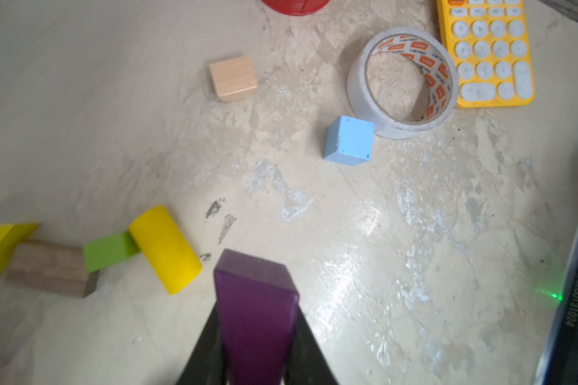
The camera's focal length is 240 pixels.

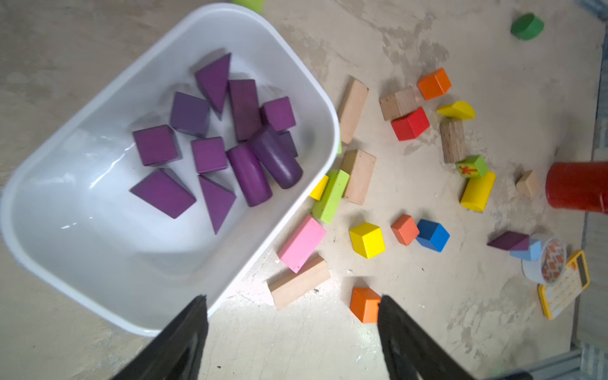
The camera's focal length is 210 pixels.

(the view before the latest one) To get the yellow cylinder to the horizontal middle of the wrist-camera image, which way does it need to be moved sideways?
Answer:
right
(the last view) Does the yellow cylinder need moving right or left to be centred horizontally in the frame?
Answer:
left
